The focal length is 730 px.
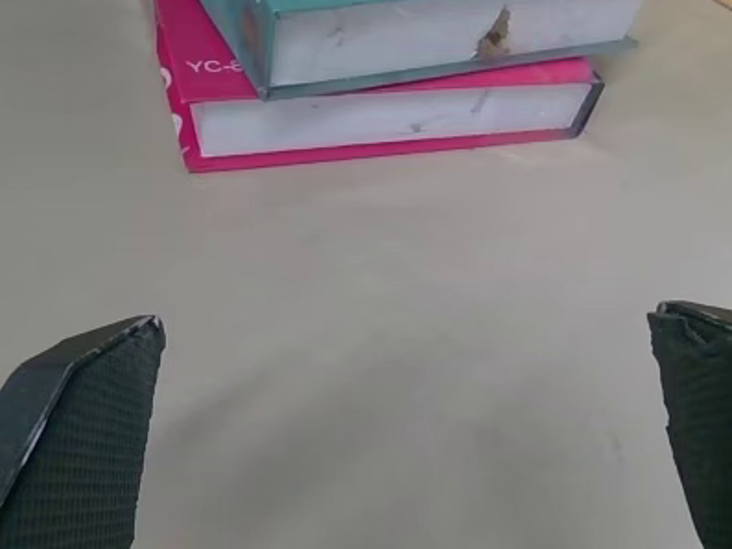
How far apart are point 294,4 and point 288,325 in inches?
3.34

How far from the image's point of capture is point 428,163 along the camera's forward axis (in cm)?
24.4

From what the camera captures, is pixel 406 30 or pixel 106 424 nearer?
pixel 106 424

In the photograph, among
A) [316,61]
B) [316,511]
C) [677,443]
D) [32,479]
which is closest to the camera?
[32,479]

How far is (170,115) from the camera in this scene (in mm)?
236

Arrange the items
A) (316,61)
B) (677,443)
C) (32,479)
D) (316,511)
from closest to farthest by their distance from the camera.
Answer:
1. (32,479)
2. (677,443)
3. (316,511)
4. (316,61)

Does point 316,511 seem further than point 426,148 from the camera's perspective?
No

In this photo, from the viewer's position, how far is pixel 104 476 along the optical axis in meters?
0.080

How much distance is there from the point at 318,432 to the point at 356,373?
0.021 m

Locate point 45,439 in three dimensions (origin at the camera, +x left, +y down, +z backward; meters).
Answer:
(0.030, 0.015, -0.067)

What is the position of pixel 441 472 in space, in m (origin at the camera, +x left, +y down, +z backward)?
(-0.016, 0.043, -0.162)

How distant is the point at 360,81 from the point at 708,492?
0.521ft

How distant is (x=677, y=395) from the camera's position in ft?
0.313

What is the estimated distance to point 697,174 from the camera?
266 mm

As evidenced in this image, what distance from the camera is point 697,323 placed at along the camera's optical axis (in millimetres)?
90

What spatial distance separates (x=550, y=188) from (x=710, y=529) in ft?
0.557

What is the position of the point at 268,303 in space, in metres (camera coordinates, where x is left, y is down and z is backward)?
(0.026, 0.007, -0.195)

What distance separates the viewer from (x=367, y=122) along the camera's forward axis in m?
0.236

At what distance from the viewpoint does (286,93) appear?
20.6 centimetres

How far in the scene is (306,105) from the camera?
0.222 metres

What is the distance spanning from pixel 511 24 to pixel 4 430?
20.4 centimetres

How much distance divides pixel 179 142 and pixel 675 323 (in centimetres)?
17.3

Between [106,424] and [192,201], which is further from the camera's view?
[192,201]
